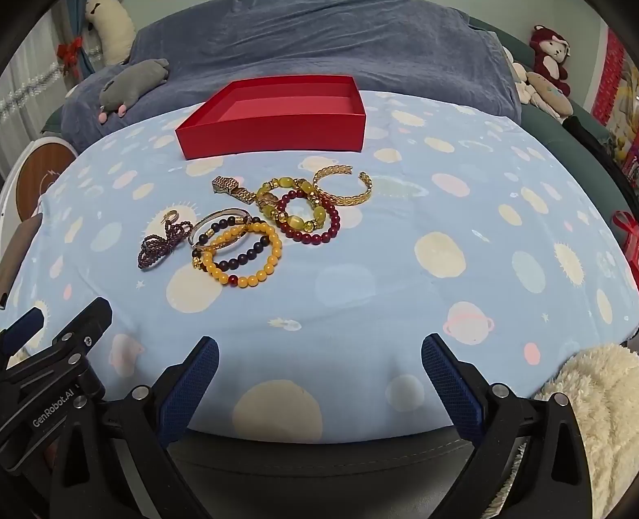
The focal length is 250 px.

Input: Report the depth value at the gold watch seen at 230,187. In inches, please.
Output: 9.3
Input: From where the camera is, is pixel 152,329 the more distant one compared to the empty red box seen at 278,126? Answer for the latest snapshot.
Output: No
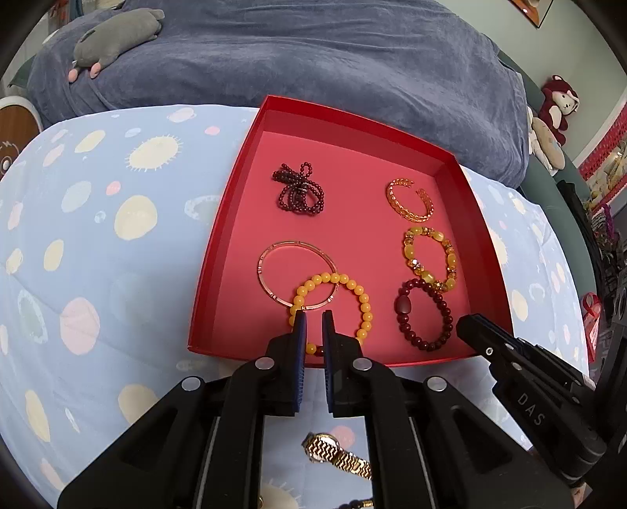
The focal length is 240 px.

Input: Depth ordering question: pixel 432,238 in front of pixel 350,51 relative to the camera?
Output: Yes
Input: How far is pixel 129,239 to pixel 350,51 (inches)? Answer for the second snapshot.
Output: 39.2
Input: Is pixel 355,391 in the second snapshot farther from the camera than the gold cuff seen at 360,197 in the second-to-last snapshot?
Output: No
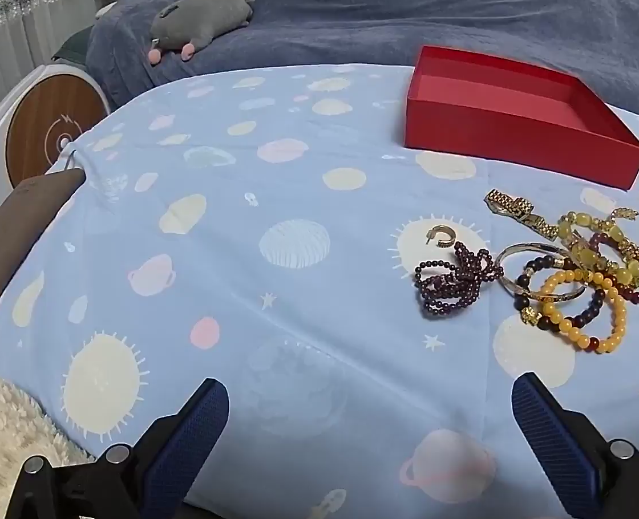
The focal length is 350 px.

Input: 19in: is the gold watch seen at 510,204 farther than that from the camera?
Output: No
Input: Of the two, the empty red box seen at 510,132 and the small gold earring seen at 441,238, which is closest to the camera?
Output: small gold earring
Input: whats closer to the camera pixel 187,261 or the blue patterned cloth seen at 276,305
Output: blue patterned cloth seen at 276,305
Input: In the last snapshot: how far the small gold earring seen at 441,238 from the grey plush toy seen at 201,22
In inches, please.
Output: 45.7
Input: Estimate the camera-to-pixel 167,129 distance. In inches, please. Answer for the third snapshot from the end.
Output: 15.2
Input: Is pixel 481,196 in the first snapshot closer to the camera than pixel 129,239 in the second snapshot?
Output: No
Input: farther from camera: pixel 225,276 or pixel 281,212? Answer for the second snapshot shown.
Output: pixel 281,212
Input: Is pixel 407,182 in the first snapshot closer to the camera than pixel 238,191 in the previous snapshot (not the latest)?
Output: No
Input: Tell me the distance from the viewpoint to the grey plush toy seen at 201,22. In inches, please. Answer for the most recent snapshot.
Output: 36.7
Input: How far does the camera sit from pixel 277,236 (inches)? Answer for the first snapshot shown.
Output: 7.7
